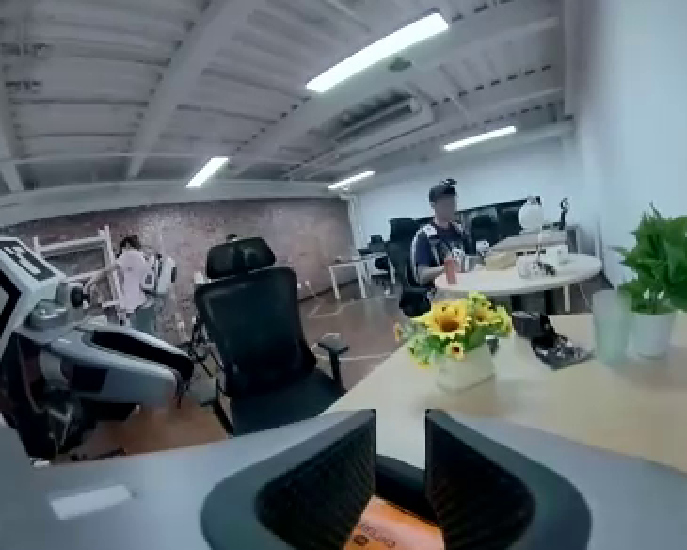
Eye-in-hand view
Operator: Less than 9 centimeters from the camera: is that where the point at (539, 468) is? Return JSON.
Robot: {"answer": true}
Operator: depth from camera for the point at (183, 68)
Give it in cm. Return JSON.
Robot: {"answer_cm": 197.8}
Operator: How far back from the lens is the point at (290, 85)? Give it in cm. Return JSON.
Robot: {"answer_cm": 305.0}
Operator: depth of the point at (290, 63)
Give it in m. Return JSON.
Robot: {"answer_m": 2.607}
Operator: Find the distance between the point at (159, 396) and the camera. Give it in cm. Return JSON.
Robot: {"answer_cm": 19.3}
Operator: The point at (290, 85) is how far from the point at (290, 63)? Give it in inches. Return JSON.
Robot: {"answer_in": 17.7}
